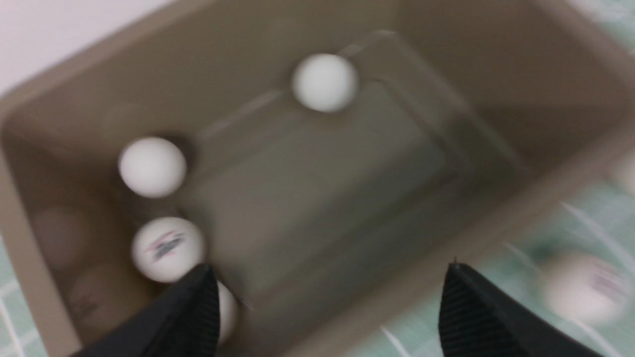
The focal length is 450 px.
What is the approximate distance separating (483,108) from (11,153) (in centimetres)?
29.2

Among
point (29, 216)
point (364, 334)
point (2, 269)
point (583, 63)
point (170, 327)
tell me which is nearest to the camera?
point (170, 327)

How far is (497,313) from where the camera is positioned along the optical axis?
88 mm

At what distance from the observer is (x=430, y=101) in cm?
34.1

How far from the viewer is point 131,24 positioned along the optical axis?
250mm

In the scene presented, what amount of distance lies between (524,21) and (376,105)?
0.385 feet

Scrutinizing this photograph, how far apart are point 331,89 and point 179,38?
105 mm

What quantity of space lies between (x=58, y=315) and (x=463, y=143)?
0.265m

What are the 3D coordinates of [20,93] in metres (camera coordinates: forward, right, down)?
(0.238, -0.159, -0.048)

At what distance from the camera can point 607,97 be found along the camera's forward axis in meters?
0.235

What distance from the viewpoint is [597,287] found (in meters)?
0.243

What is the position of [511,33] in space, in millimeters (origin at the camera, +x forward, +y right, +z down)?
(269, 114, -90)

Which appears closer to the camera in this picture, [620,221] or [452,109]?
[620,221]

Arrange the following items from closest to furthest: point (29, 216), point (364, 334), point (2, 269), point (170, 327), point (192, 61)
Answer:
point (170, 327)
point (364, 334)
point (29, 216)
point (192, 61)
point (2, 269)

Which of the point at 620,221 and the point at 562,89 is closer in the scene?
the point at 562,89

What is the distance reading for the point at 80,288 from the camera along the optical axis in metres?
0.221

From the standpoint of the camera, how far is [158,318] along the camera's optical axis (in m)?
0.088

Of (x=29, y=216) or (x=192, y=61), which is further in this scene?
(x=192, y=61)

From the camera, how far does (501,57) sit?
28.4 cm

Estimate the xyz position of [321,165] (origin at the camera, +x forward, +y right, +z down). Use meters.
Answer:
(0.324, 0.001, -0.014)

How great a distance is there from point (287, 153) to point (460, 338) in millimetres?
240

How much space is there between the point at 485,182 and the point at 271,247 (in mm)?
153

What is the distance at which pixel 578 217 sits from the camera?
295mm
